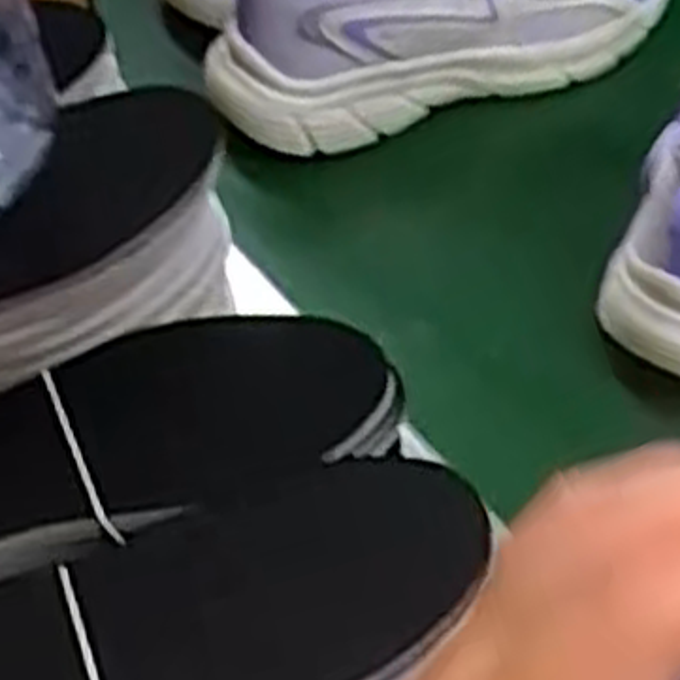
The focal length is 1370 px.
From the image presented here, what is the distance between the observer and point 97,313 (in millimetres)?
454

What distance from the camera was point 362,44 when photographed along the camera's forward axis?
0.584 meters

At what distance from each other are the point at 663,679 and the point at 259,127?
0.460 metres

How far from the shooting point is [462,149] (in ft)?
2.045

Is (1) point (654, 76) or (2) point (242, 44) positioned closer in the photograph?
(2) point (242, 44)

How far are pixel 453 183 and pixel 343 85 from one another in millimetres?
66

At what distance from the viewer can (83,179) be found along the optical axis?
1.536 ft

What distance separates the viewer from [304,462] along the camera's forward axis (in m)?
0.427

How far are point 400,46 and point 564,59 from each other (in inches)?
3.50

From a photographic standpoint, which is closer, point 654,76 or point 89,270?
point 89,270

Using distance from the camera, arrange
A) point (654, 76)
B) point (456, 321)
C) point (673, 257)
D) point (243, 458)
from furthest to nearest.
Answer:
point (654, 76), point (456, 321), point (673, 257), point (243, 458)

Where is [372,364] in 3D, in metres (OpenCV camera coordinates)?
(0.010, 0.008, 0.442)

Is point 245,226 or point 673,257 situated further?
point 245,226

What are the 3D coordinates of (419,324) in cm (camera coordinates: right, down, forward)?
(3.3, -0.6, 57.8)

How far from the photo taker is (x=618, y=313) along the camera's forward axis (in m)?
0.524

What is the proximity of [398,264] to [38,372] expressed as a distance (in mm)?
192

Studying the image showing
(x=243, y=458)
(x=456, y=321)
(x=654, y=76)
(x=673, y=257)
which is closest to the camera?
(x=243, y=458)

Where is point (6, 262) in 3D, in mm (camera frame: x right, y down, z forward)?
(-104, -25, 442)

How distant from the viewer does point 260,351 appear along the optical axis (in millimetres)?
452

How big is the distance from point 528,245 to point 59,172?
215 mm

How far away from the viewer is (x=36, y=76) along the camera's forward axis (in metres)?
0.460

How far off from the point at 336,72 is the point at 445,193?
0.240 ft

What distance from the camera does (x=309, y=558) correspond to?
42.1 cm
